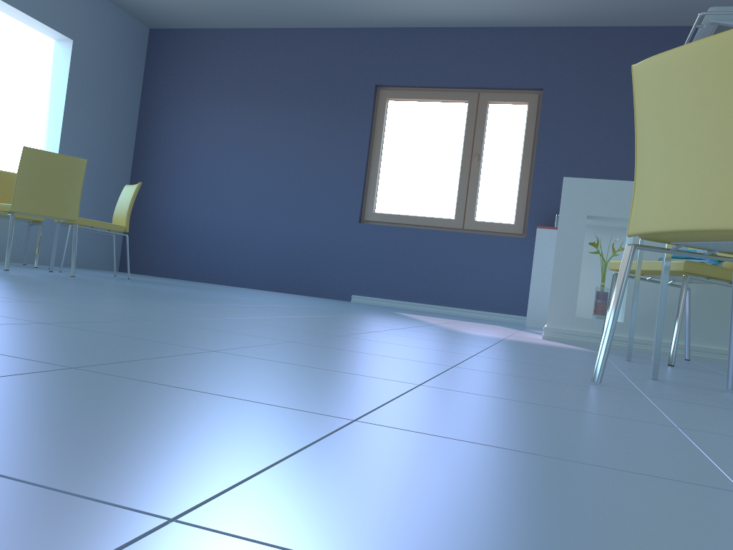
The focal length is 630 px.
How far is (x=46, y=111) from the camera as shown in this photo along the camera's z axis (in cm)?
558

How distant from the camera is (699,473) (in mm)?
661

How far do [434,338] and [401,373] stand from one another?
1070 mm

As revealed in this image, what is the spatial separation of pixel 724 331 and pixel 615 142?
265 centimetres

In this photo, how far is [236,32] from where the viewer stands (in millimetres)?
6187

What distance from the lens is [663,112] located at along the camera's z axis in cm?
130

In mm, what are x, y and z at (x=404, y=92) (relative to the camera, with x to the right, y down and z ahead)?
(344, -1637, 5705)

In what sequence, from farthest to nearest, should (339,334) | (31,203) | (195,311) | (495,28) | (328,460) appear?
1. (495,28)
2. (31,203)
3. (195,311)
4. (339,334)
5. (328,460)

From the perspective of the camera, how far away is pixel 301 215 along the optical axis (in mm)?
5888

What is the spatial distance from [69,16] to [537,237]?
4360 mm

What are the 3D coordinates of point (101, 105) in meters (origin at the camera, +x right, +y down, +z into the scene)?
(-2.49, -1.59, 5.95)

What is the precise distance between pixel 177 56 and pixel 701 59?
19.7 feet

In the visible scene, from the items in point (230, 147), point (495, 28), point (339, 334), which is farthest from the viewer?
point (230, 147)

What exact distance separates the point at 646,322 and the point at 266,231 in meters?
3.81

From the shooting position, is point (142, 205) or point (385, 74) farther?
point (142, 205)

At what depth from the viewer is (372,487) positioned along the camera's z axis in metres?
0.48

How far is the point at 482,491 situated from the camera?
0.51m

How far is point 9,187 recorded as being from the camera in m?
4.80

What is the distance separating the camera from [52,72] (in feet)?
18.3

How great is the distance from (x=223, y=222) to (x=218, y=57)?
5.35 feet

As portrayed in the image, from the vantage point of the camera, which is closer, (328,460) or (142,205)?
(328,460)

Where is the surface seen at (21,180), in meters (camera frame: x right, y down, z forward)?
(-1.94, -0.53, 3.56)

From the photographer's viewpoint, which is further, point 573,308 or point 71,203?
point 71,203
